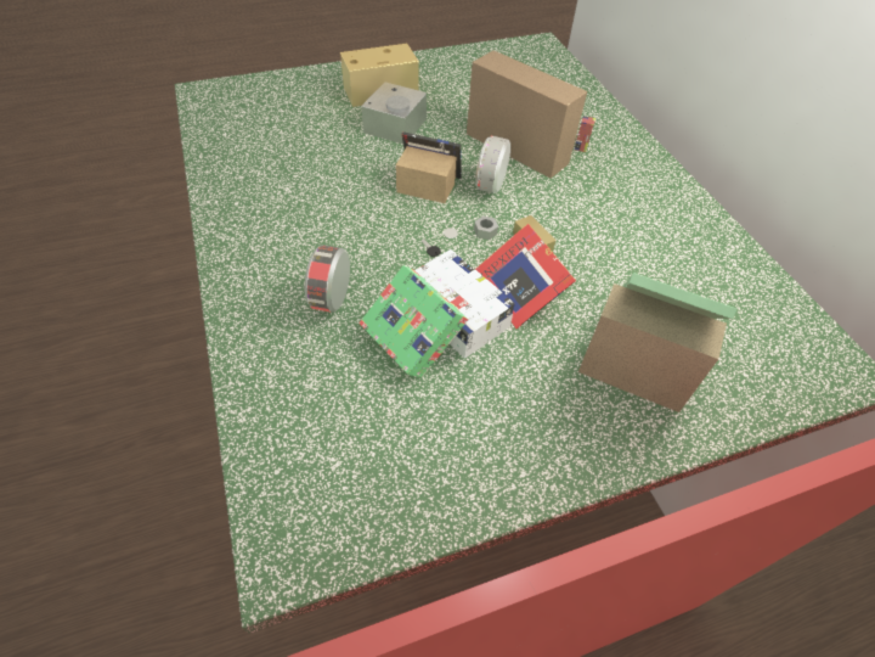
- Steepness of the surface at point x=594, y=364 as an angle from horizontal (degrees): 90
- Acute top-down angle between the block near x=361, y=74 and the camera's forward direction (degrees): 68
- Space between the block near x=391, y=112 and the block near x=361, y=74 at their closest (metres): 0.022
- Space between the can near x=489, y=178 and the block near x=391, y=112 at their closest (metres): 0.157
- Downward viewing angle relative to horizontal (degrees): 52
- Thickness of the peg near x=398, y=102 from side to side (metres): 0.042
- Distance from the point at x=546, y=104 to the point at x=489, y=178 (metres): 0.145
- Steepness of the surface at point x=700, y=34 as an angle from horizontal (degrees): 90
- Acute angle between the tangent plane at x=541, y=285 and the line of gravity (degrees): 53
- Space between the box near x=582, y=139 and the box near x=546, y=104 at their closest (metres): 0.041
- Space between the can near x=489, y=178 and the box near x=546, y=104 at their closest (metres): 0.043
